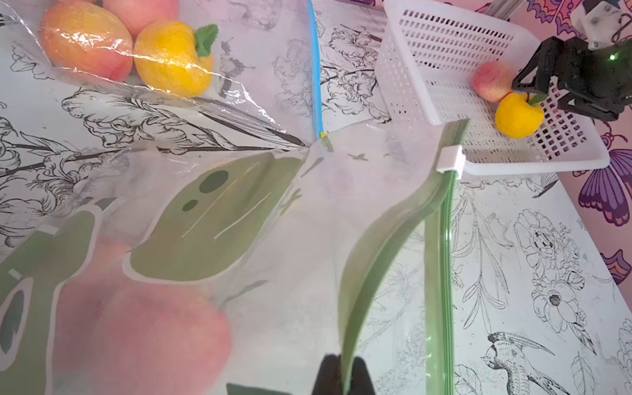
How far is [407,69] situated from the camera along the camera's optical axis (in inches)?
16.23

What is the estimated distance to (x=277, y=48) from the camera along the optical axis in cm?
48.8

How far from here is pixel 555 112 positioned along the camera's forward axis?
57.6 centimetres

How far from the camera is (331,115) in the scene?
0.476 meters

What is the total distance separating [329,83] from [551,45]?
0.293 metres

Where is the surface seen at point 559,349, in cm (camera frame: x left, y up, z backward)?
(-31.8, -18.4, -45.7)

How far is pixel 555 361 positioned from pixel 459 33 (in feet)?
1.502

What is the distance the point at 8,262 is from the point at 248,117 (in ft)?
0.783

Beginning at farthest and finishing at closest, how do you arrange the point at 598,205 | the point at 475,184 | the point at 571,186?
the point at 571,186 > the point at 598,205 > the point at 475,184

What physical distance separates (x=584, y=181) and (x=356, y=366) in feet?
2.410

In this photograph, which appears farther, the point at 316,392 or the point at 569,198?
the point at 569,198

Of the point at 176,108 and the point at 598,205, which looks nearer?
the point at 176,108

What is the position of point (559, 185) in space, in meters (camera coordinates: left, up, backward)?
(-0.444, 0.022, -0.619)

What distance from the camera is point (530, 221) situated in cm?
54.5

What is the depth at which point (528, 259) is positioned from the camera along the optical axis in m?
0.507

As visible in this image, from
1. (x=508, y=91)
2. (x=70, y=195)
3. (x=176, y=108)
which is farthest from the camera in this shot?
(x=508, y=91)

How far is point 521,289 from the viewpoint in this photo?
47.7cm

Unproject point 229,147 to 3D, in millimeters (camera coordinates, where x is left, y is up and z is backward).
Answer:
(91, 52, -395)

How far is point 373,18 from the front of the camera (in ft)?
2.003

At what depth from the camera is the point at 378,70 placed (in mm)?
527

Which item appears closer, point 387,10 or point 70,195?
point 70,195

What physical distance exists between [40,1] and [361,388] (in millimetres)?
399

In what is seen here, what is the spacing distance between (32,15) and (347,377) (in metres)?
0.381
